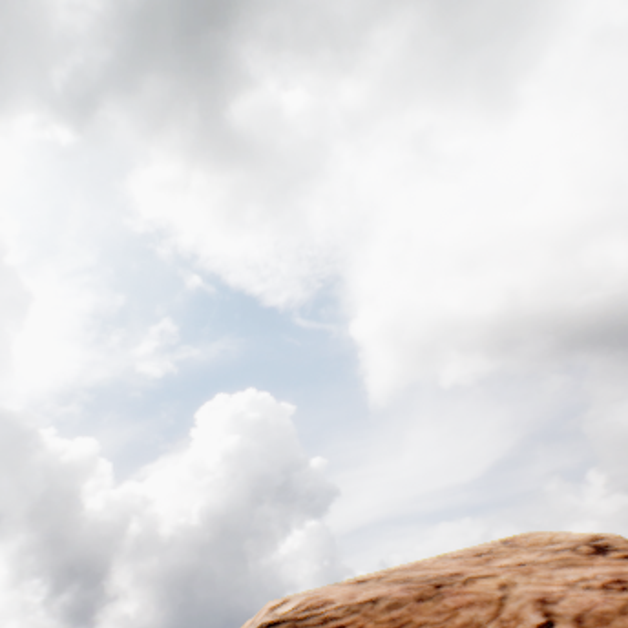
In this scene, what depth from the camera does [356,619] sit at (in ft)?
27.3

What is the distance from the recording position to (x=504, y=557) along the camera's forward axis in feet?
39.8

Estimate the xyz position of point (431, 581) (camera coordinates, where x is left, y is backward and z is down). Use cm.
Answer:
(-201, -999, 489)

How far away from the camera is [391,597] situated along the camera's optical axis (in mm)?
9097

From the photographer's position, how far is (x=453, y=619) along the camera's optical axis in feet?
27.6

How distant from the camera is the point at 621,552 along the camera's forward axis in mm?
11405

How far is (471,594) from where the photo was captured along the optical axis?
9.21 metres

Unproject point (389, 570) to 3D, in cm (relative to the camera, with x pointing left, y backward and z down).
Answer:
(-155, -1203, 568)

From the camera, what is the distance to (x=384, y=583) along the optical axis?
1029 centimetres

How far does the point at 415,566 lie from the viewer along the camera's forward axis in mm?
12287

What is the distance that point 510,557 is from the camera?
12.1m

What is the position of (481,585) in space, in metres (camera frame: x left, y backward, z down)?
(-2.75, -9.64, 4.74)
